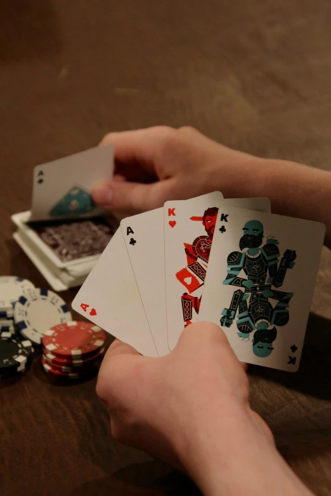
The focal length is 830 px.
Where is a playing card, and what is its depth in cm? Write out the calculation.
Location: (262, 284)
Edge pixels: (260, 212), (264, 365)
Span in the image = sqrt((264 - 260)^2 + (365 - 212)^2) = 153 px
Actual span: about 9.1 cm
Distance from the camera = focal length * actual span / span in the image = 830 * 9.1 / 153 = 49.4 cm
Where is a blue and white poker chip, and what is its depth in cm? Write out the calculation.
Location: (39, 313)
Edge pixels: (16, 325), (63, 301)
Span in the image = sqrt((63 - 16)^2 + (325 - 301)^2) = 53 px
Actual span: about 3.4 cm
Distance from the camera = focal length * actual span / span in the image = 830 * 3.4 / 53 = 53.2 cm
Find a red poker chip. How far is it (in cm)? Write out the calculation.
Location: (74, 339)
Edge pixels: (42, 342), (105, 337)
Span in the image = sqrt((105 - 42)^2 + (342 - 337)^2) = 63 px
Actual span: about 3.9 cm
Distance from the camera = focal length * actual span / span in the image = 830 * 3.9 / 63 = 51.4 cm
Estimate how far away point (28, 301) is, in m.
0.538
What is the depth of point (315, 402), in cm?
49.4
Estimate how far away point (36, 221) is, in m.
0.634
